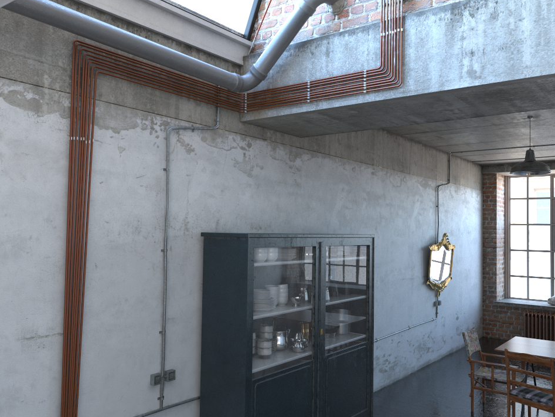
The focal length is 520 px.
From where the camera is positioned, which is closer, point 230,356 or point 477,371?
point 230,356

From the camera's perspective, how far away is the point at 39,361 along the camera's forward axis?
360cm

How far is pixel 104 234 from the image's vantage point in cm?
402

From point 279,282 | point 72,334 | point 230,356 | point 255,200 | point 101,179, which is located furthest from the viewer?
point 255,200

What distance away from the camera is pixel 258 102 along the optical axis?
5.15 metres

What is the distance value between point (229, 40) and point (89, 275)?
8.73 feet

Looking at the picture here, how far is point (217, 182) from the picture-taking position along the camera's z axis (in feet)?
16.5

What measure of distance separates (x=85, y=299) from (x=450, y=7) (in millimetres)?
3557

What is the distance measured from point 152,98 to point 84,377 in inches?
90.5

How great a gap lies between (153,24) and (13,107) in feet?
4.76

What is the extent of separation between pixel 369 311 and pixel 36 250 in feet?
12.9

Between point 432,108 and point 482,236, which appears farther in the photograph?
point 482,236

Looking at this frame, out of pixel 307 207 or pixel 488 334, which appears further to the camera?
pixel 488 334

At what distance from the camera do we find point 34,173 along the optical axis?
3.59 metres

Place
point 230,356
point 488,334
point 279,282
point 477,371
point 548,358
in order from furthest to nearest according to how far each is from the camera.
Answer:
point 488,334
point 477,371
point 548,358
point 279,282
point 230,356

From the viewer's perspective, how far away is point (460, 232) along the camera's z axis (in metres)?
10.7

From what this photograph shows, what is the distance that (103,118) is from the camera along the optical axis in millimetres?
4033

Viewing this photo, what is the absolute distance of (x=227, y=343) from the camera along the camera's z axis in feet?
14.9

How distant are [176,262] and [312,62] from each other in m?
2.19

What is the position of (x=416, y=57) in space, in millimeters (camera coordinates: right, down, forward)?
(1114, -1203, 4157)

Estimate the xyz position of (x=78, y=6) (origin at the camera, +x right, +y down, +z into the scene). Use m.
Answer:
(-1.48, -1.50, 3.88)

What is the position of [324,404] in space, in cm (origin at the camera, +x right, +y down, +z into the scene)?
(50, 206, 543)

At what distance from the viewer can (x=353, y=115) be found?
4.94 metres
